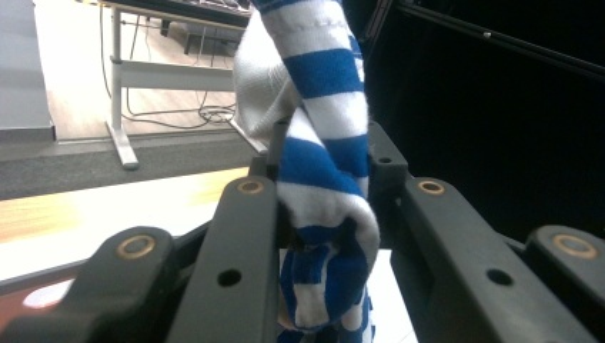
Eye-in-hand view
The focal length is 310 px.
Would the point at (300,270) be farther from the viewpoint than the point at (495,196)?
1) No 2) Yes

1)

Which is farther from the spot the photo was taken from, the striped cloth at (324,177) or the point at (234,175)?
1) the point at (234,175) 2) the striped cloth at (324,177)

1)

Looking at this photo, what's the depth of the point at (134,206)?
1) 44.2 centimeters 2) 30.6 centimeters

1)

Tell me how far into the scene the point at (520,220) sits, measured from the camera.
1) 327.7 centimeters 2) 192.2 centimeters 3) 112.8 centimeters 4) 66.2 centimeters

3)

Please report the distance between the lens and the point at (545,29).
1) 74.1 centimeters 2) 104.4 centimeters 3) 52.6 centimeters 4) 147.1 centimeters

2)

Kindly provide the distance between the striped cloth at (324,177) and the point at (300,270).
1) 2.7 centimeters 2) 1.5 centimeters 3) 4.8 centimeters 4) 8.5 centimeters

1)

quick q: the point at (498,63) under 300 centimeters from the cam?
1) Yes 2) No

1)

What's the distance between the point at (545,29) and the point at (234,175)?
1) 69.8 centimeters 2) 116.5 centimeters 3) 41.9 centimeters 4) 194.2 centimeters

2)

